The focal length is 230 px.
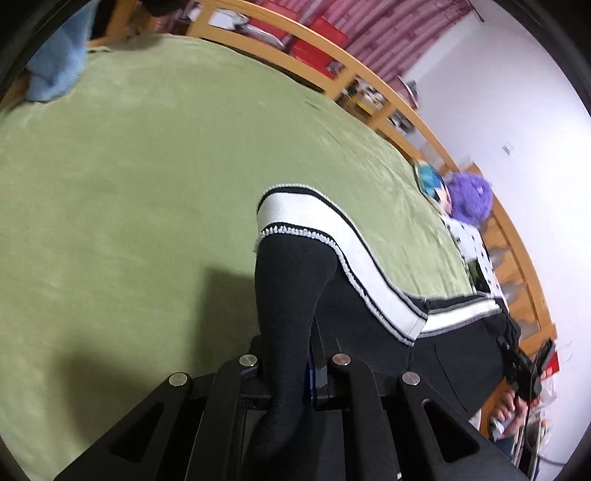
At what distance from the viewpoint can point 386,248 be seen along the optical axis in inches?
17.55

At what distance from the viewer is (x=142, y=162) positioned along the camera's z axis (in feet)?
0.724

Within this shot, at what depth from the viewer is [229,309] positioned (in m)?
0.204

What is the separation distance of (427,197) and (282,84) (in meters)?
0.857

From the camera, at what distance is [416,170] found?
1069 millimetres

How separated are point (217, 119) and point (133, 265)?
0.314 metres

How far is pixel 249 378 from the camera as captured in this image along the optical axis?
2.98 inches

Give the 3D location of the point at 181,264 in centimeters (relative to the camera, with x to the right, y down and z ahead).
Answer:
(-10.4, 0.7, 19.8)

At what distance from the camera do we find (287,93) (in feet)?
2.022

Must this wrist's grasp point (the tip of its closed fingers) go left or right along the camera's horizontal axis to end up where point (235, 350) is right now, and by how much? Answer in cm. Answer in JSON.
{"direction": "left", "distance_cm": 4.9}

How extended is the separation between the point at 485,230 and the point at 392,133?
87.3 centimetres

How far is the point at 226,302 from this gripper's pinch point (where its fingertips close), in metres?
0.097

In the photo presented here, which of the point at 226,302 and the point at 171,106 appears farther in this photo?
the point at 171,106

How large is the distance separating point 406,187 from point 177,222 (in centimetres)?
90.2

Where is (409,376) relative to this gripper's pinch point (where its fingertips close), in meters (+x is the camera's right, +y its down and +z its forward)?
(0.042, 0.008, -0.065)

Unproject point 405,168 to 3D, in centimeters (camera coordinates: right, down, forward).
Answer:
(59.4, -45.8, 101.8)

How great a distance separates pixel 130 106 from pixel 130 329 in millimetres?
358

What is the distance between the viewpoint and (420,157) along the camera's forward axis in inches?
44.66

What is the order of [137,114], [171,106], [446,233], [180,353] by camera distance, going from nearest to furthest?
[180,353]
[137,114]
[171,106]
[446,233]

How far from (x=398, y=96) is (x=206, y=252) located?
3.690 feet

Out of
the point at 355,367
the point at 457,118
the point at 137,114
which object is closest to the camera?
the point at 355,367

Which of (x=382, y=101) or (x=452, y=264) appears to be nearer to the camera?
(x=452, y=264)

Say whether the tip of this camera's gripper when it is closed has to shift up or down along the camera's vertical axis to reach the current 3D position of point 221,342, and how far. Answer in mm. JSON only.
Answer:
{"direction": "down", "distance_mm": 40}

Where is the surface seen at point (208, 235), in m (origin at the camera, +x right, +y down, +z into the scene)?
(-0.088, -0.023, 0.230)

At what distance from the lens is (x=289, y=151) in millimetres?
421

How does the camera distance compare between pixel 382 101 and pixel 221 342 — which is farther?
pixel 382 101

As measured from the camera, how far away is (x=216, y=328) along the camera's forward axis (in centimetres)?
18.8
